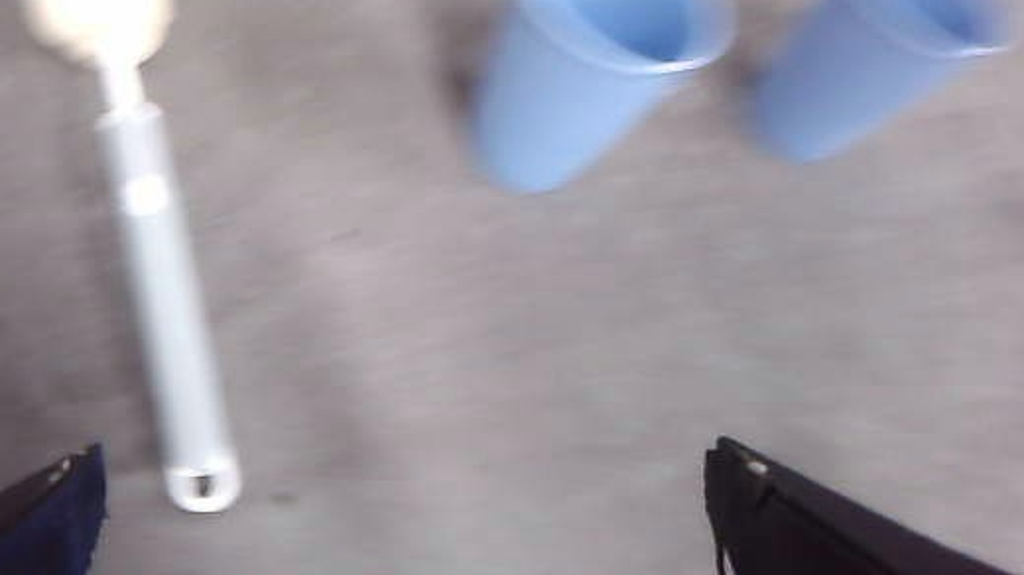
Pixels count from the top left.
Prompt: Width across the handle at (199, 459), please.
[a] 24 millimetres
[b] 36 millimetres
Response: a

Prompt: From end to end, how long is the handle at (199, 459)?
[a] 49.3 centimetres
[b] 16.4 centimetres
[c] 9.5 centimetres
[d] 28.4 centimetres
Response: b

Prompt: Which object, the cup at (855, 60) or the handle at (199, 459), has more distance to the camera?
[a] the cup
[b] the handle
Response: a

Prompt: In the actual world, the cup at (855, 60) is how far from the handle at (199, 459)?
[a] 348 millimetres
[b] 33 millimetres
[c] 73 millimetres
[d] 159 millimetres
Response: a

